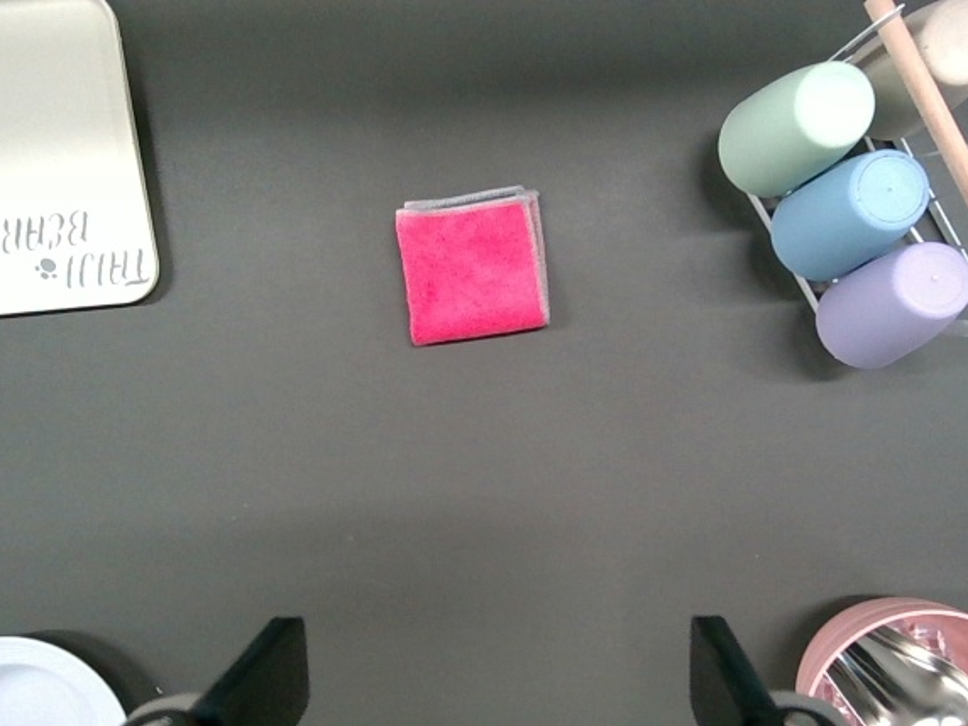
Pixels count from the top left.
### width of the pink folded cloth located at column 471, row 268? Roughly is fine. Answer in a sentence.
Side to side, the width of the pink folded cloth located at column 471, row 268 is about 12 cm.

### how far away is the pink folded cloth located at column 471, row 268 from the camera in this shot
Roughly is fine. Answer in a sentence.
Relative to the camera, the pink folded cloth located at column 471, row 268 sits at a depth of 56 cm.

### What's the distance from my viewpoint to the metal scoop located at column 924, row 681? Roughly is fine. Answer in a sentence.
The depth of the metal scoop located at column 924, row 681 is 58 cm.

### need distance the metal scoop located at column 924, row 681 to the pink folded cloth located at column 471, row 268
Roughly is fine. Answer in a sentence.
The estimated distance from the pink folded cloth located at column 471, row 268 to the metal scoop located at column 924, row 681 is 54 cm.

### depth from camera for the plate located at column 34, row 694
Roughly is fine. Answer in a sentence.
The z-distance from the camera to the plate located at column 34, row 694 is 64 cm.

